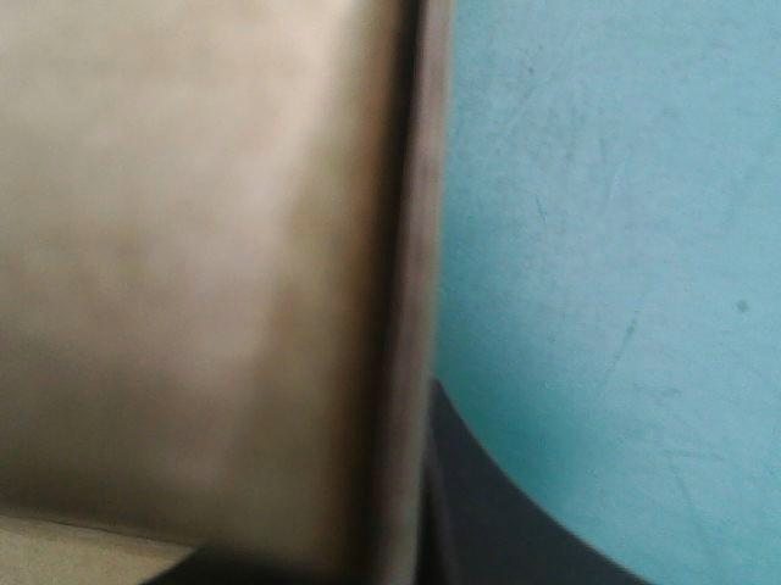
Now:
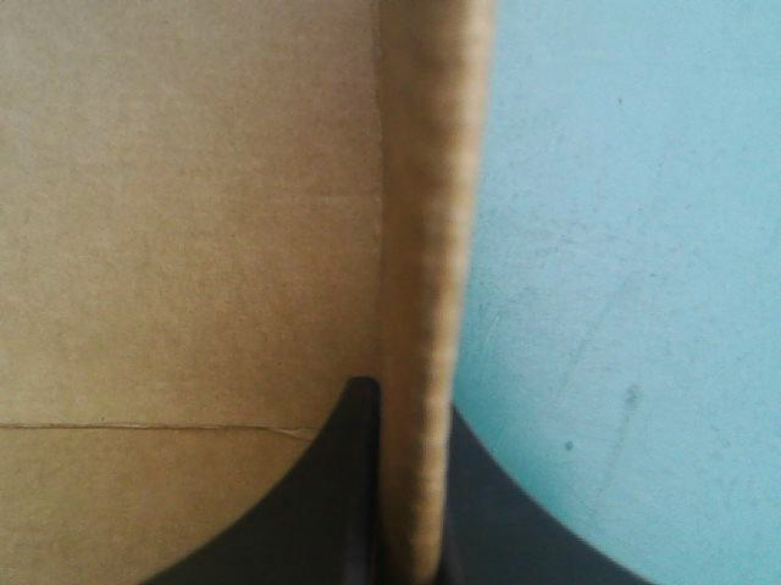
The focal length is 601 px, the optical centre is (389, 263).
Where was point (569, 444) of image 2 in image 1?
[744, 306]
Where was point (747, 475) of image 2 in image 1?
out of view
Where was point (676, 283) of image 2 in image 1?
out of view
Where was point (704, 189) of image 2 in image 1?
out of view
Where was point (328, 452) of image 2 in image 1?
on the gripper
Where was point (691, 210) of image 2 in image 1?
out of view
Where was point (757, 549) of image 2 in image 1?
out of view
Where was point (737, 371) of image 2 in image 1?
out of view
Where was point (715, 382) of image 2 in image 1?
out of view
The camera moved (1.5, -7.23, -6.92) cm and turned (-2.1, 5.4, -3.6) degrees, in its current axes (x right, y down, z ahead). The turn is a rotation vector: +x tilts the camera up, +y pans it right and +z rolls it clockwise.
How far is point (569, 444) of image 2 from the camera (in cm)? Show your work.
Same point in image 1: (744, 306)
Lens distortion: small
With the camera's turn undone = (744, 306) rotated by (2.1, -5.4, 3.6) degrees = (668, 302)
Disparity in y = 302 − 444 = -142 px
Pixels from centre = 302 − 263 = 39 px
Depth = (focal length × move down − pixels from centre × move ahead) / disparity = (601 × (-7.23) − 39 × (-6.92)) / (-142) = (-4345.23 − (-269.88)) / (-142) = -4075.35 / (-142) = 28.7 cm
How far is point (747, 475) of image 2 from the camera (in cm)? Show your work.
Same point in image 1: out of view, so can't triangulate
Depth by eye ≈ 28.0 cm
